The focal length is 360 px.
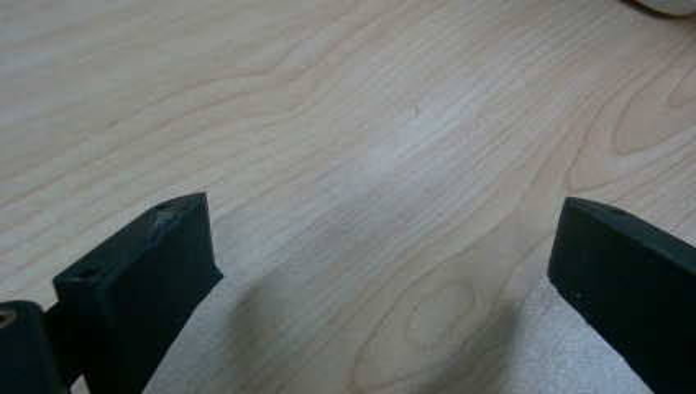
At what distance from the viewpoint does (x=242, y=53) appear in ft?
0.54

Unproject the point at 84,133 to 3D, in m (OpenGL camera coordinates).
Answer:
(-0.105, 0.025, -0.141)

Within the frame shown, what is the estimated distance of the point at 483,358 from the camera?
0.325 feet

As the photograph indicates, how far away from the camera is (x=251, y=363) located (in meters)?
0.10

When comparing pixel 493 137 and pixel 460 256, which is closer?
pixel 460 256

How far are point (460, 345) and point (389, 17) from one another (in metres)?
0.15

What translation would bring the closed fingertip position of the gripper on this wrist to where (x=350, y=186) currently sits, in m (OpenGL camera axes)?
(-0.009, 0.011, -0.014)

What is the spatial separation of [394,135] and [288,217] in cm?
5.2

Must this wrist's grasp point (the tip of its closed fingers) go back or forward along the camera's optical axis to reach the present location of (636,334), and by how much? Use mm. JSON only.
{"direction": "back", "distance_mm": 48}

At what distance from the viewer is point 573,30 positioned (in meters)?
0.17

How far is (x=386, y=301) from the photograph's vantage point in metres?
0.11

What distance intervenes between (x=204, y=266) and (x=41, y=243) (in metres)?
0.08

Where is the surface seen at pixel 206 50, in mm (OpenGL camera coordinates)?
(-66, 69, -165)

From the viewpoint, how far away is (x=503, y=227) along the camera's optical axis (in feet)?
0.39

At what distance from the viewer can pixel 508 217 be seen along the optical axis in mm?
120

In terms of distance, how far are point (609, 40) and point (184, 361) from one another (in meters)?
0.22

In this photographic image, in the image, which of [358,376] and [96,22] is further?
[96,22]

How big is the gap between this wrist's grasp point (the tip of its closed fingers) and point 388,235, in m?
0.008

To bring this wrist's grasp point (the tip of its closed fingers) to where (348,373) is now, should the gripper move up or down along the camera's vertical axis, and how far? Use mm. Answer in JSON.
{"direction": "down", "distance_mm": 41}

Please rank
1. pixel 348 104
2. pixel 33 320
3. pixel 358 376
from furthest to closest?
1. pixel 348 104
2. pixel 358 376
3. pixel 33 320

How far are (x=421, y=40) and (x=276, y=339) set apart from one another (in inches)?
5.60

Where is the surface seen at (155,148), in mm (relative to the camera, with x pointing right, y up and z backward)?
(-75, 19, -137)

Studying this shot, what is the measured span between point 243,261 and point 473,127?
0.10m

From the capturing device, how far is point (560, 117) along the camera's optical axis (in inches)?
5.60

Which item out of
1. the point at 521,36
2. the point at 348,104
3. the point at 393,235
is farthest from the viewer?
the point at 521,36

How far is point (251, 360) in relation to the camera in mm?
99

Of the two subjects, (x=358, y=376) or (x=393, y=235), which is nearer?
(x=358, y=376)
